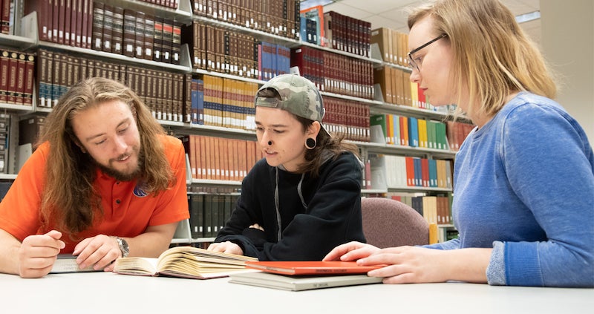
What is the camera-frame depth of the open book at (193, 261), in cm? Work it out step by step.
Opposite edges: (114, 262), (254, 271)
Actual span across the line of sight ≈ 32.0 cm
Apparent span = √((254 - 114)² + (271 - 262)²) = 140 px
Focal length ≈ 530 px
Depth = focal length × actual span / apparent span = 530 × 32.0 / 140 = 121.1 cm
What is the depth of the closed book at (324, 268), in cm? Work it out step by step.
Opposite edges: (246, 266), (384, 266)
Actual span across the line of sight ≈ 25.7 cm
Apparent span = 384 - 246 = 138 px
Depth = focal length × actual span / apparent span = 530 × 25.7 / 138 = 98.7 cm
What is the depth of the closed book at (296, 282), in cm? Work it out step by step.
Opposite edges: (229, 278), (381, 282)
Actual span across the line of sight ≈ 27.5 cm
Apparent span = √((381 - 229)² + (282 - 278)²) = 152 px
Depth = focal length × actual span / apparent span = 530 × 27.5 / 152 = 95.9 cm
